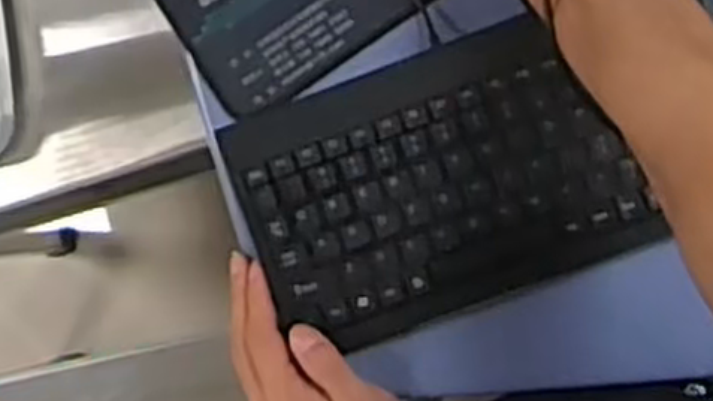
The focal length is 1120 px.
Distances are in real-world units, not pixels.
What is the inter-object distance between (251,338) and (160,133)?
0.380 m

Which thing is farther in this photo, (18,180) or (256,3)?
(18,180)

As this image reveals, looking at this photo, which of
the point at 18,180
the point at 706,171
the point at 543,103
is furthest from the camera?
the point at 18,180

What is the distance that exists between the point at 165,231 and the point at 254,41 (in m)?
0.969

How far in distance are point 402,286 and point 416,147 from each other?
81 mm

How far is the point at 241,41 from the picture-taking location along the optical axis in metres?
0.683

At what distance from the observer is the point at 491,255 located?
640 mm

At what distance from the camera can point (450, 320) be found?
0.652 m

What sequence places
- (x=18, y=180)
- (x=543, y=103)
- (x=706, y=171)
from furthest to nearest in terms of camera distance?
(x=18, y=180) > (x=543, y=103) > (x=706, y=171)

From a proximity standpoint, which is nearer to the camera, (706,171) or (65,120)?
(706,171)

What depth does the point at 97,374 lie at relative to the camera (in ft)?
3.220

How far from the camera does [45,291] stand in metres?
1.660

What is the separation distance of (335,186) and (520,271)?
118 millimetres

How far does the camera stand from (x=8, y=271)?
1.671 meters

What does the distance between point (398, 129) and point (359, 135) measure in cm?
2.3

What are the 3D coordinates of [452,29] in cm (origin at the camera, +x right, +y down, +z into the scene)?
(5.7, -10.1, 65.7)

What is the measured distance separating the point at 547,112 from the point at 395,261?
12.2 cm

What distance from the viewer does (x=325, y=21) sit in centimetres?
67.7

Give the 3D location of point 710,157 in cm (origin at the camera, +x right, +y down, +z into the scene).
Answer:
(13.0, -1.6, 40.1)

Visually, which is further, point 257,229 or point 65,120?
point 65,120

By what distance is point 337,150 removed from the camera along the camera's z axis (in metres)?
0.648

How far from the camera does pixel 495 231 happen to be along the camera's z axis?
0.639m

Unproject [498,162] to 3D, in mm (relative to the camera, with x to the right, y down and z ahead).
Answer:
(82, -22, 638)
